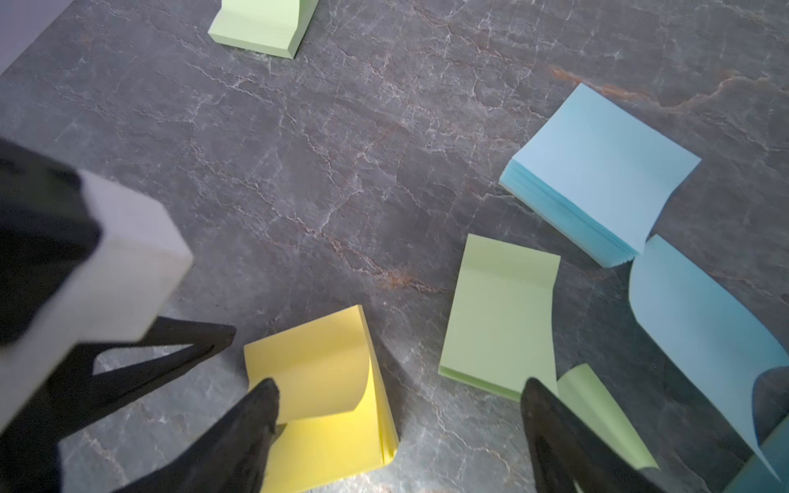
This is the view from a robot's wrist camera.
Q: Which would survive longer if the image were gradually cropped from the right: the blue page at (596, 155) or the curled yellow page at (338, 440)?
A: the curled yellow page
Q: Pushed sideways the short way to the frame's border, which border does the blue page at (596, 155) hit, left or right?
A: right
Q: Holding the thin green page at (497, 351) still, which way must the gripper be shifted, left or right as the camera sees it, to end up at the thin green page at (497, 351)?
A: right
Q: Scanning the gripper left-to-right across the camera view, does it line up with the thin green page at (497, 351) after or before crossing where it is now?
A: after
